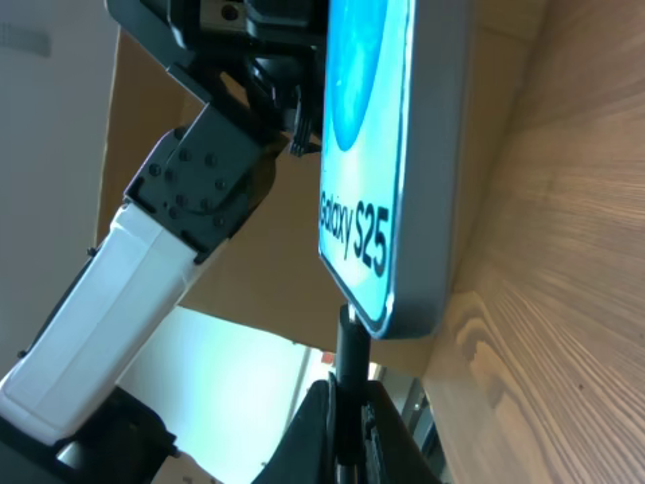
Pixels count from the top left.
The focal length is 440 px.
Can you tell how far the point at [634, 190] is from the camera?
379 millimetres
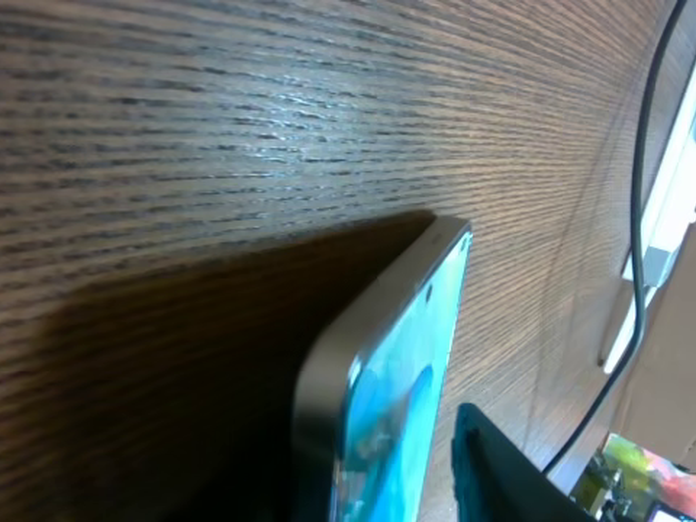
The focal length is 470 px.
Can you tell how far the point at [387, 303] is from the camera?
76 millimetres
